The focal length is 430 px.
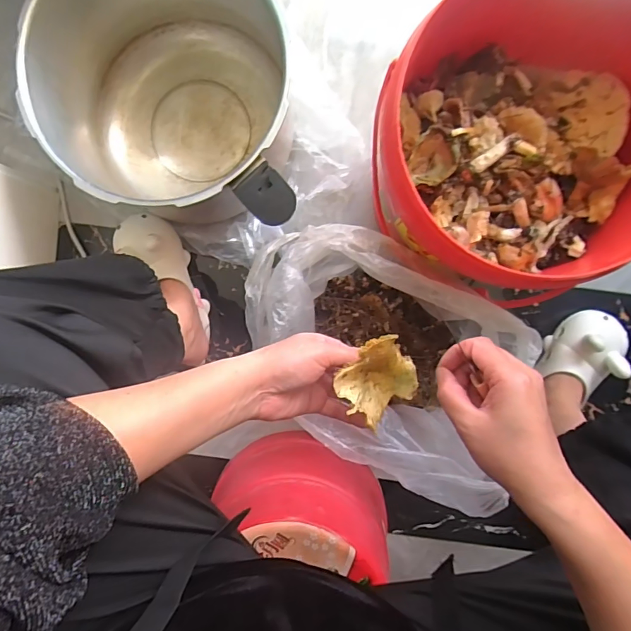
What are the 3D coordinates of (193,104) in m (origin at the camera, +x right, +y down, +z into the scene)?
(-0.205, -0.353, 0.719)

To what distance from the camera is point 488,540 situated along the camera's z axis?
0.762m

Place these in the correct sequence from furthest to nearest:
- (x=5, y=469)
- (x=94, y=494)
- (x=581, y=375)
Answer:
(x=581, y=375) → (x=94, y=494) → (x=5, y=469)

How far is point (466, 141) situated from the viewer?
1.720ft

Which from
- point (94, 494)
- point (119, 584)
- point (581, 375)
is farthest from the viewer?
point (581, 375)

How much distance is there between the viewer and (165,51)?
0.705 meters

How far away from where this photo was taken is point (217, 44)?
0.699m

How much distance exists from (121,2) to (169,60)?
0.334ft

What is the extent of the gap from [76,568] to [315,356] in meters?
0.223

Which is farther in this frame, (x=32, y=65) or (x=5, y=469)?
(x=32, y=65)

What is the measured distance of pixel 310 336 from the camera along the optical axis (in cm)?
39.1

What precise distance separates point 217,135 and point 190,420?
0.574 meters

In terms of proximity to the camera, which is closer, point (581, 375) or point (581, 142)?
point (581, 142)

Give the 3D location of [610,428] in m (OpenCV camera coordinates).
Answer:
(0.376, 0.143, 0.546)

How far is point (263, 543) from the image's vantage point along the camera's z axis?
510 mm

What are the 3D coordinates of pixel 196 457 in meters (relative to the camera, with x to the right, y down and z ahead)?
(-0.213, 0.255, 0.769)

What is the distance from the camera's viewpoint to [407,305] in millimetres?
739

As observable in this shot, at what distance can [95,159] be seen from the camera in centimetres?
71.3

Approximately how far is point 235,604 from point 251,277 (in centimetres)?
37.1

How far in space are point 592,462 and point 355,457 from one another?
0.285 m

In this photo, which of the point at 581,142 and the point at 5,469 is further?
the point at 581,142

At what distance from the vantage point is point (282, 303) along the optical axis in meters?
0.546

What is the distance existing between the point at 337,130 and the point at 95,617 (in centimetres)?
68.0
